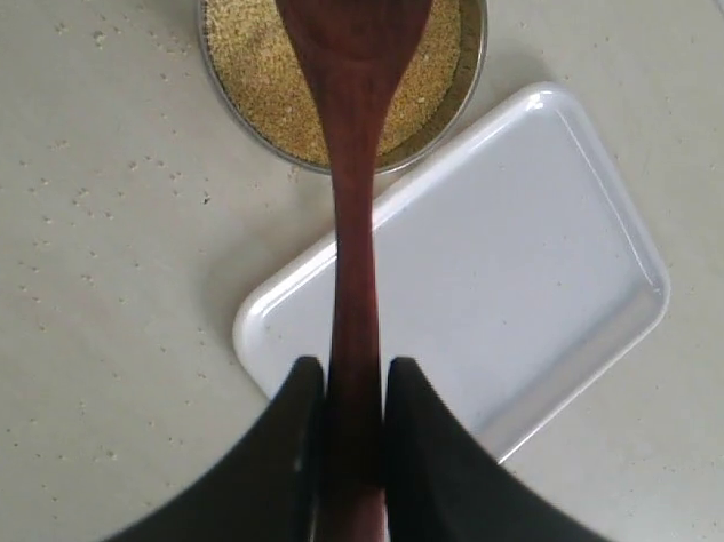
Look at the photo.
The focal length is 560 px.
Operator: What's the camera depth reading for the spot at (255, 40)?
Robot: About 26.3 cm
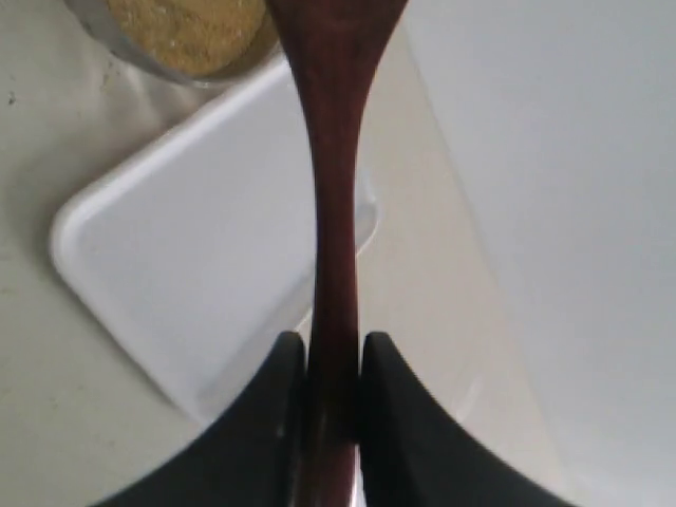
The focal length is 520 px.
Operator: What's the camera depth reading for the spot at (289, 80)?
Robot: About 41.1 cm
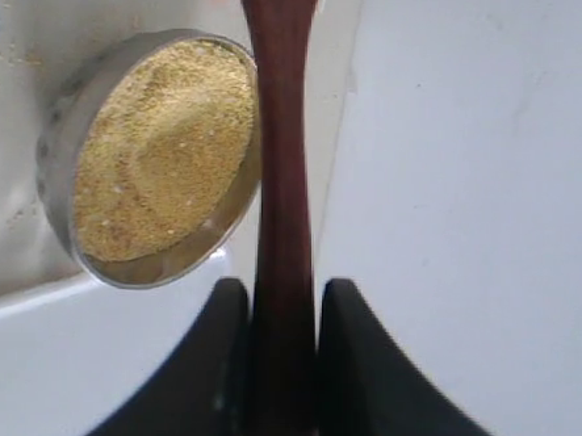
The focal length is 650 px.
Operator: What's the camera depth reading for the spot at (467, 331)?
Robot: About 53.8 cm
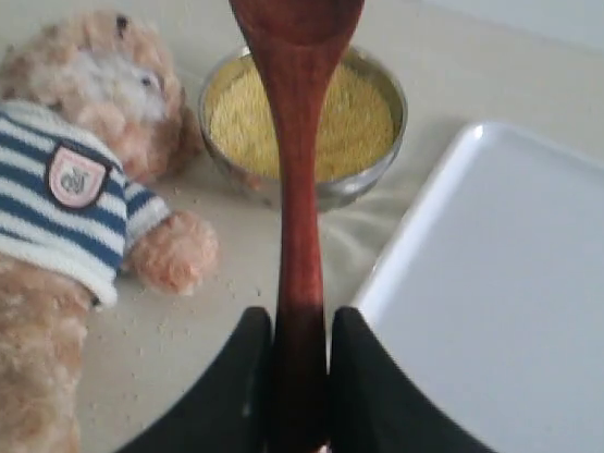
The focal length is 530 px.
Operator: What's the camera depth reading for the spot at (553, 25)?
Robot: About 48.9 cm
